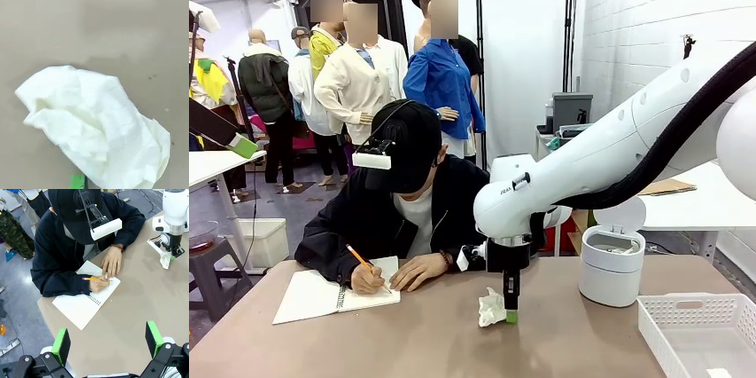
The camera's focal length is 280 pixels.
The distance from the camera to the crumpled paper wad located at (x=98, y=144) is 12.4 cm.
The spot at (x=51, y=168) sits 15.9 cm from the camera.
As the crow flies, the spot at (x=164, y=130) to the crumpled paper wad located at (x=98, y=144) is 3.4 cm.
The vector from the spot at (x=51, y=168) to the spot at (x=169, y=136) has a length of 7.2 cm.
